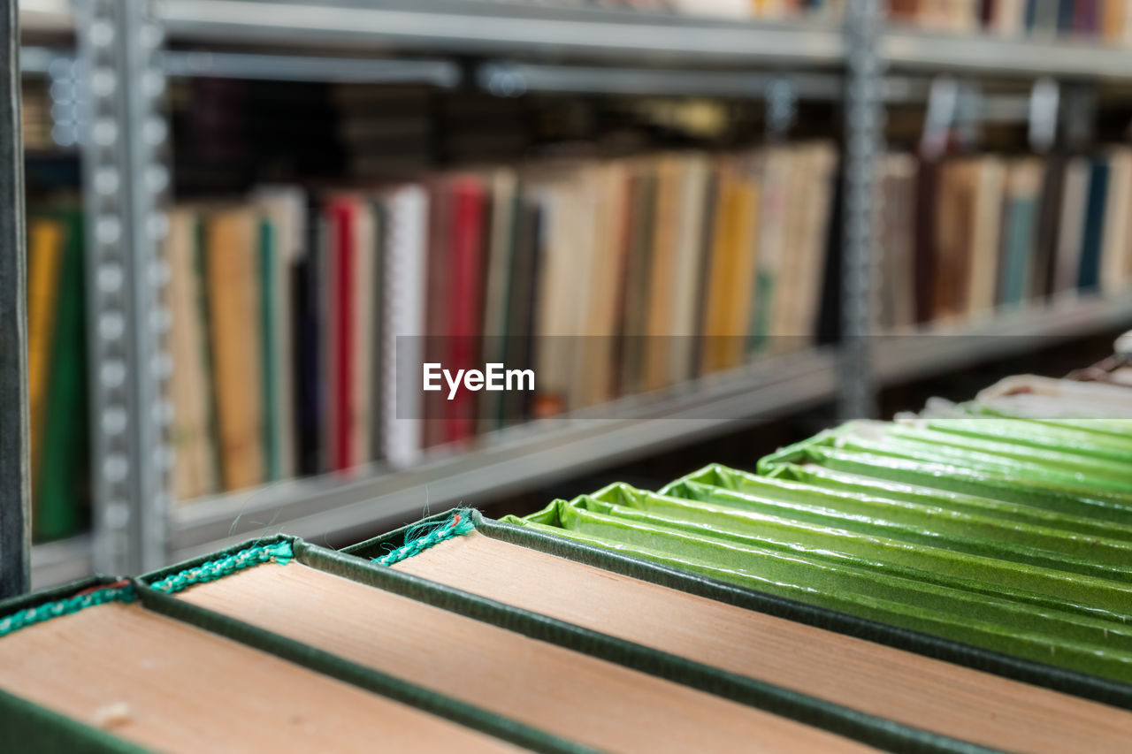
1. Camera distance of the white book spine at (403, 323) (m)?
1.42m
2. Depth to point (543, 237), please. I need it in m.
1.50m
3. Say the depth of the red book spine at (342, 331). I need it in m.
1.38m
4. Need depth of the green book cover at (65, 402) from the camera. I need it in m.
1.26m
